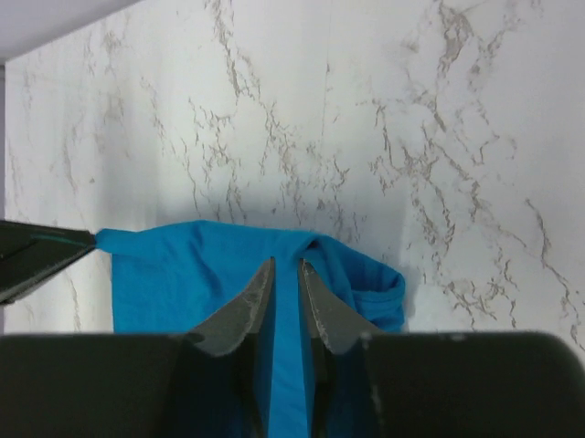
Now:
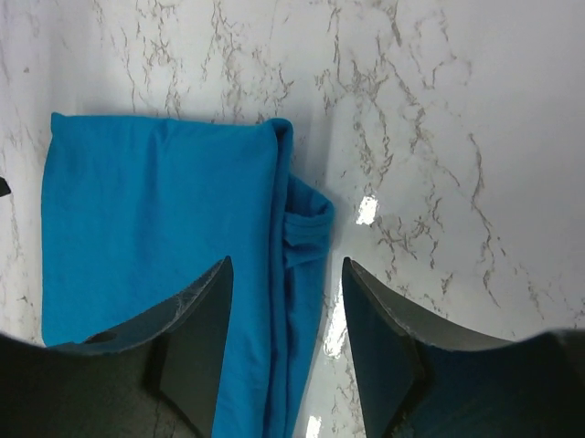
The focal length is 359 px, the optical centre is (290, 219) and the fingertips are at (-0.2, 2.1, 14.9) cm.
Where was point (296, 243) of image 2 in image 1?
[373, 317]
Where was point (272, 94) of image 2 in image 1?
[330, 181]
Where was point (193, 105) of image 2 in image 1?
[253, 197]
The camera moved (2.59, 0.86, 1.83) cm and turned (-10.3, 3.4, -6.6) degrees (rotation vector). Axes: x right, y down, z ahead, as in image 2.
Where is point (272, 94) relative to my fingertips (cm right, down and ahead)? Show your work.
Match in image 1: (330, 181)
Lens distortion: small
With the camera's turn undone = (330, 181) rotated by (10.3, -3.4, 6.6) degrees = (318, 118)
Shift in x = 318 - 272 = 46 px
Pixels from centre = 318 - 290 = 28 px
Depth = (focal length × move right - pixels from centre × move ahead) / shift = (359 × 2.59 - 28 × 1.83) / 46 = (929.81 - 51.24) / 46 = 878.57 / 46 = 19.1 cm
Right of the camera = (x - centre x) × depth / focal length = (272 - 290) × 19.1 / 359 = -1.0 cm
Down from the camera = (y - centre y) × depth / focal length = (94 - 219) × 19.1 / 359 = -6.7 cm
From the fingertips = (right, down, depth) - fingertips = (-1.0, -6.7, 19.1) - (-0.2, 2.1, 14.9) = (-0.8, -8.8, 4.2) cm
Would closing now pinch that exact spot? no
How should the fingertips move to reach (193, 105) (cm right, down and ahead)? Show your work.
Match in image 1: (253, 197)
Lens distortion: small
With the camera's turn undone = (253, 197) rotated by (10.3, -3.4, 6.6) degrees = (237, 125)
Shift in x = 237 - 193 = 44 px
Pixels from centre = 237 - 290 = -53 px
Depth = (focal length × move right - pixels from centre × move ahead) / shift = (359 × 2.59 - (-53) × 1.83) / 44 = (929.81 - (-96.99)) / 44 = 1026.8 / 44 = 23.3 cm
Right of the camera = (x - centre x) × depth / focal length = (193 - 290) × 23.3 / 359 = -6.3 cm
Down from the camera = (y - centre y) × depth / focal length = (105 - 219) × 23.3 / 359 = -7.4 cm
From the fingertips = (right, down, depth) - fingertips = (-6.3, -7.4, 23.3) - (-0.2, 2.1, 14.9) = (-6.1, -9.5, 8.4) cm
Would closing now pinch that exact spot? no
